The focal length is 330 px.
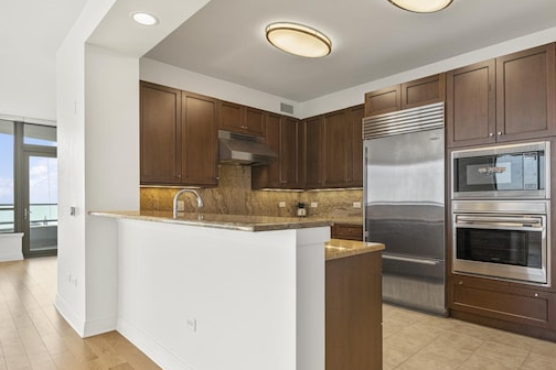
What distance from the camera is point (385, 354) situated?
8.09ft

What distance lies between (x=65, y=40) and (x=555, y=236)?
4905 mm

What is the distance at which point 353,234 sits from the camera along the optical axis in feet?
14.1

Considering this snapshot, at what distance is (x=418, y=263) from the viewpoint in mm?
3427

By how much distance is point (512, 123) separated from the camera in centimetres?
295

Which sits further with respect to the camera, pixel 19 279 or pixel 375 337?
pixel 19 279

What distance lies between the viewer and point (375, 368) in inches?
72.3

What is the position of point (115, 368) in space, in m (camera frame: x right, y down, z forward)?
(-1.13, 1.27, 2.22)

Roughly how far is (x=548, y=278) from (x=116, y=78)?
417 cm

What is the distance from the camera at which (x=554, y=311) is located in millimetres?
2626

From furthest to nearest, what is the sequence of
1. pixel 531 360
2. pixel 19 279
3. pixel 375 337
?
1. pixel 19 279
2. pixel 531 360
3. pixel 375 337

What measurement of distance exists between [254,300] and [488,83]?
9.95ft

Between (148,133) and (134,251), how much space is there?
1.45 metres

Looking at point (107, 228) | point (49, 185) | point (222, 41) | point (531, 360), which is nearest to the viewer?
point (531, 360)

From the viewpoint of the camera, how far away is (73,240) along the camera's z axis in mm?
3145

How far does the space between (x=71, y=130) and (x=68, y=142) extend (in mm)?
140

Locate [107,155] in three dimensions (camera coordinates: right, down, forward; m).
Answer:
(-1.51, -0.25, 2.96)

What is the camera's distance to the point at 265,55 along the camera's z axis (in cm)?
381

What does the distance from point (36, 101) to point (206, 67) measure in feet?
11.5

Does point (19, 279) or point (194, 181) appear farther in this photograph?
point (19, 279)

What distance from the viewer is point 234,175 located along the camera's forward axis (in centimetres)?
478

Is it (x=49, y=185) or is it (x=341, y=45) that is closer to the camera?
(x=341, y=45)

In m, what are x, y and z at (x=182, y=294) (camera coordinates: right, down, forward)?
(-0.61, 0.71, 2.07)
